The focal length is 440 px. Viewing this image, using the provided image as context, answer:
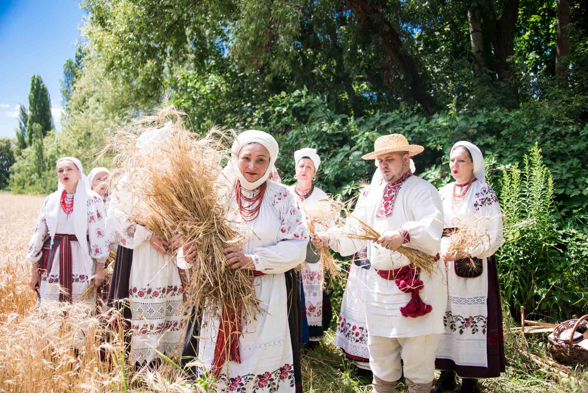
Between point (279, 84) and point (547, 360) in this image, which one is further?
point (279, 84)

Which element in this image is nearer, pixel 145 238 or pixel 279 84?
pixel 145 238

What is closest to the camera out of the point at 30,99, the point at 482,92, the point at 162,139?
the point at 162,139

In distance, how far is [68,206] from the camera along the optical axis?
4.34 m

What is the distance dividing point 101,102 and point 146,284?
12025 millimetres

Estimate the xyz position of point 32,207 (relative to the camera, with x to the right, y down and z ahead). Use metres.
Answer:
(-9.50, 0.38, 15.83)

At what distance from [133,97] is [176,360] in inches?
292

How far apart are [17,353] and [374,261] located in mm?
2300

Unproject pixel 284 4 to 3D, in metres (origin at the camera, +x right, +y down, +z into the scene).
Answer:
(-0.14, -2.88, 6.54)

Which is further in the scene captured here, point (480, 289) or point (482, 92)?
point (482, 92)

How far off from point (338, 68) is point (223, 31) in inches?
106

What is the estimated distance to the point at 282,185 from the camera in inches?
113

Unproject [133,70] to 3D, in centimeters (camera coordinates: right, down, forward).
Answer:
(-318, -251, 868)

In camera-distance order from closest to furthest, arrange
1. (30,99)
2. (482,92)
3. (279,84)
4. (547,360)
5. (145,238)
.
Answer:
(145,238)
(547,360)
(482,92)
(279,84)
(30,99)

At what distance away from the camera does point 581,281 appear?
4492mm

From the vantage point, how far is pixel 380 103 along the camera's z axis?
24.2 ft

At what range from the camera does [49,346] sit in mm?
2543

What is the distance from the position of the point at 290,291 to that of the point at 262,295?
7.6 inches

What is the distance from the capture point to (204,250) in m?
2.42

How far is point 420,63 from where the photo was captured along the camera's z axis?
23.5 ft

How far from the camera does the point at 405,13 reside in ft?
21.3

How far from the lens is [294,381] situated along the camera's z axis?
2572 millimetres

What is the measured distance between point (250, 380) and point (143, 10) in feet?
25.3
